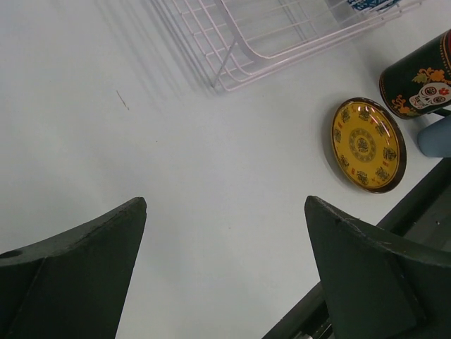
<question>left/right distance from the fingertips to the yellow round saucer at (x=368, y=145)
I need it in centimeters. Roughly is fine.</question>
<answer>23 to the right</answer>
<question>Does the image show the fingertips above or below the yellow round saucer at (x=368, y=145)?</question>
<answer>Below</answer>
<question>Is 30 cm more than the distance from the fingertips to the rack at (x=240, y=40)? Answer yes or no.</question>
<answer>Yes</answer>
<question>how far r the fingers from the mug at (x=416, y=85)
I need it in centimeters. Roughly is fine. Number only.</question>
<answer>43</answer>
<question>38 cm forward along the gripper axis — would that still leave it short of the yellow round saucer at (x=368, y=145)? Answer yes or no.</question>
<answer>No</answer>
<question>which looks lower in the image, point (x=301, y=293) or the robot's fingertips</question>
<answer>Point (x=301, y=293)</answer>
